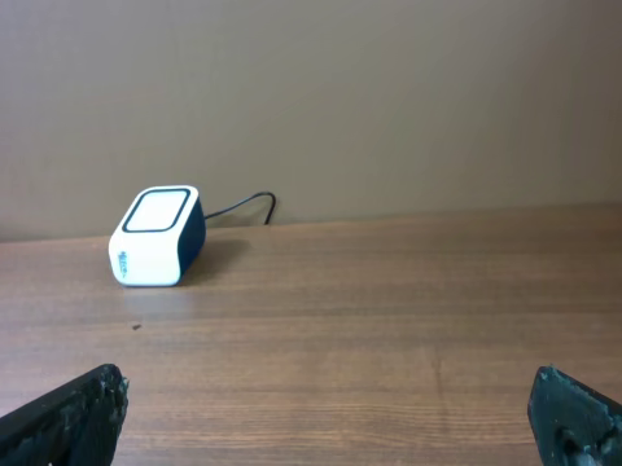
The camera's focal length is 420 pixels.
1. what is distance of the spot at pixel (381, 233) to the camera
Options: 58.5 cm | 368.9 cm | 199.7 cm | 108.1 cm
58.5 cm
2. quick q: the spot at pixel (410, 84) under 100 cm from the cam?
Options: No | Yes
Yes
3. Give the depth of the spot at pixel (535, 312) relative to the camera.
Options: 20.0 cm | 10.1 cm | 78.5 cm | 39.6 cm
39.6 cm
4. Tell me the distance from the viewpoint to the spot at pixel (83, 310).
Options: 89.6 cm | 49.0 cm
49.0 cm
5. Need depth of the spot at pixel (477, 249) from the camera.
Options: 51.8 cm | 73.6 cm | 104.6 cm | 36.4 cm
51.8 cm
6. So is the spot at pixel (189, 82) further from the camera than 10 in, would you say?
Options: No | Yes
Yes
